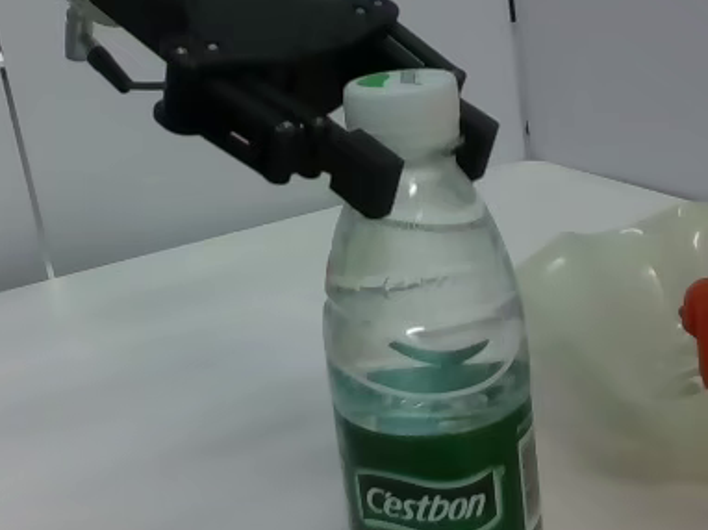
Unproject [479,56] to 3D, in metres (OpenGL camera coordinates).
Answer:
(0.103, 0.172, -0.925)

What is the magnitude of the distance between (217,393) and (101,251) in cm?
32.4

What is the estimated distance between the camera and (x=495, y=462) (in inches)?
13.18

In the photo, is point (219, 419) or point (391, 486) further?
point (219, 419)

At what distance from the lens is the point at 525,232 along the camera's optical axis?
773 millimetres

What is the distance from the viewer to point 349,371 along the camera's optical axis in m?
0.334

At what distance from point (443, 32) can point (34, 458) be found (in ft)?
1.688

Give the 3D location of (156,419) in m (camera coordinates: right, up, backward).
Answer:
(-0.101, -0.079, -0.571)

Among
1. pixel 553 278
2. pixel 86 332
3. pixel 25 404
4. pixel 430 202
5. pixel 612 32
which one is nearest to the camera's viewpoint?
pixel 430 202

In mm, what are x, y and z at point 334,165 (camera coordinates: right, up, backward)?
(-5, 28, -316)

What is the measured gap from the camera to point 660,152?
2.607 feet

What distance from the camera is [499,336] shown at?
0.328 m

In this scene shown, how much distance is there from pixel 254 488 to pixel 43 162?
44.3 centimetres

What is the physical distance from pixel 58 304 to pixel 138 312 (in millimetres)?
79

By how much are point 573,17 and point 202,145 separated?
11.79 inches

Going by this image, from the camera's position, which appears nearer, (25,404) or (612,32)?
(25,404)

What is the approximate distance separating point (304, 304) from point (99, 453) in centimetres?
19.5

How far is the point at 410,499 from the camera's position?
0.337m

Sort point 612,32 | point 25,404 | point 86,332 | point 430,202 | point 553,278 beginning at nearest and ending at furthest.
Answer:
point 430,202
point 553,278
point 25,404
point 86,332
point 612,32

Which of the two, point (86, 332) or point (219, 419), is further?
point (86, 332)

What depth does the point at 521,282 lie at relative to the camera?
530 mm

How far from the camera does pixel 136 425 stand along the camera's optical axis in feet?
1.862

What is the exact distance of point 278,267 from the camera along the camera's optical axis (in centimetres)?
78.3
